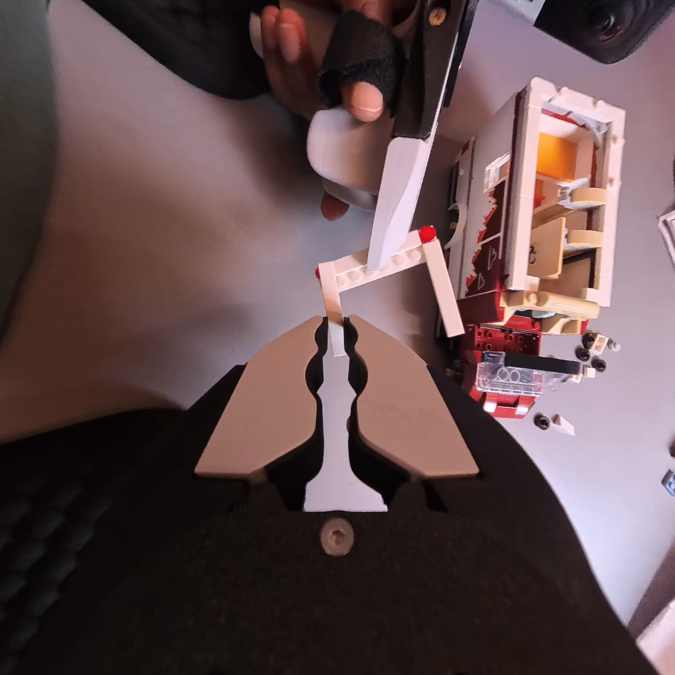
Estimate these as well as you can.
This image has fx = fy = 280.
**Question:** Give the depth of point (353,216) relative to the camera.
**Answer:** The range from the camera to point (353,216) is 19.6cm.

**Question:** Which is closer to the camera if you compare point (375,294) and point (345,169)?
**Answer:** Of the two, point (375,294) and point (345,169), the one nearest the camera is point (345,169).

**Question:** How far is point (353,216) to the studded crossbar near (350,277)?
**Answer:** From point (353,216) to the studded crossbar near (350,277) it is 7.1cm.

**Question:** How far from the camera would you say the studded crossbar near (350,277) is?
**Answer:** The camera is separated from the studded crossbar near (350,277) by 14.9cm.

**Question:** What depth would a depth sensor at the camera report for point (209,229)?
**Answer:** Point (209,229) has a depth from the camera of 17.6cm.

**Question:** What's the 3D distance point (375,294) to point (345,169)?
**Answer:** The direct distance between point (375,294) and point (345,169) works out to 8.5cm.

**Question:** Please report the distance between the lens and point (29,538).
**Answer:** From the viewpoint of this photo, point (29,538) is 13.7cm away.

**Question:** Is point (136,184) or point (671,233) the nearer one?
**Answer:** In the depth comparison of point (136,184) and point (671,233), the closer one is point (136,184).

